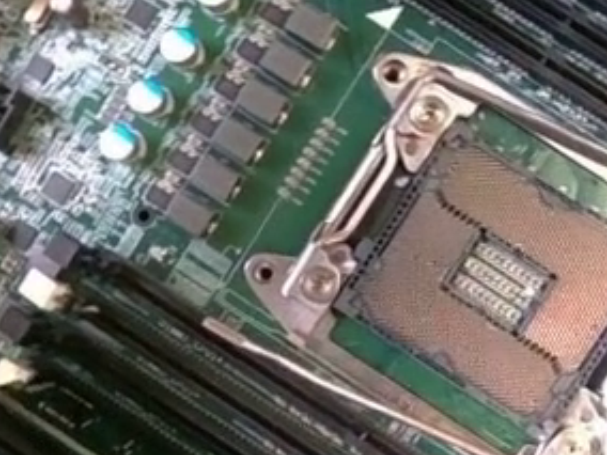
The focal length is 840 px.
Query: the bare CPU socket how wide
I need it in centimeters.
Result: 5.9 cm
